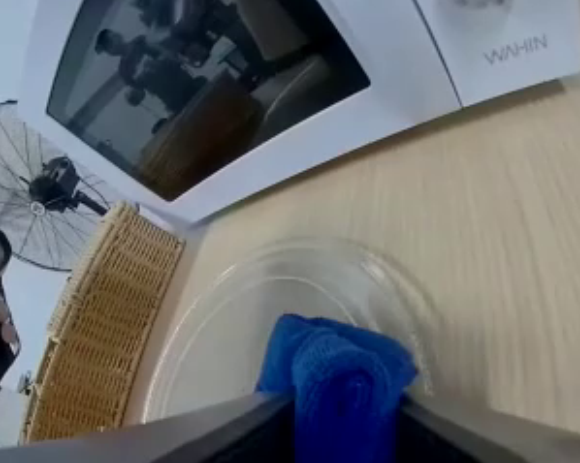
Query: Compared with the spot at pixel (x=483, y=367), is the spot at pixel (x=476, y=92) closer to the camera? (yes/no)
Result: no
Query: Compared with the spot at pixel (x=534, y=167), is the spot at pixel (x=175, y=382) closer to the camera? (yes/no)
Result: no
Query: Compared with the spot at pixel (x=107, y=136), is the spot at pixel (x=340, y=26) closer to the camera? (yes/no)
Result: yes
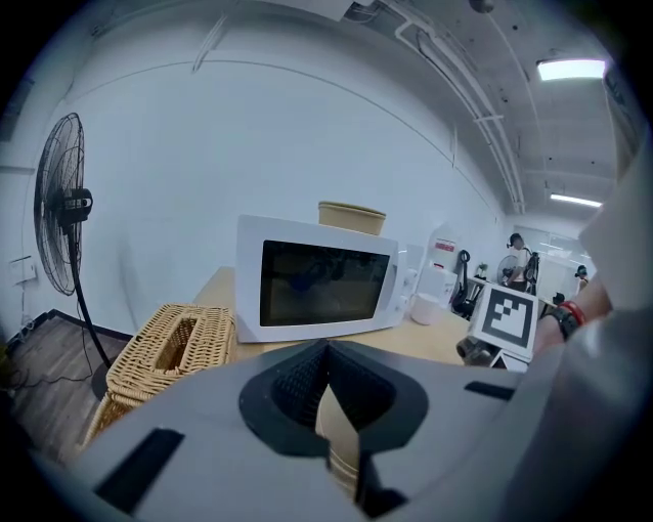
Query: Compared with the spot at pixel (x=392, y=241), is the spot at pixel (x=346, y=193) closer to the camera? (yes/no)
Result: no
Query: Compared with the spot at pixel (x=207, y=194), is the spot at pixel (x=352, y=221) closer to the camera? (yes/no)
Result: yes
Query: Compared with the spot at pixel (x=310, y=196), is the spot at pixel (x=382, y=300) closer to the camera? (yes/no)
Result: yes
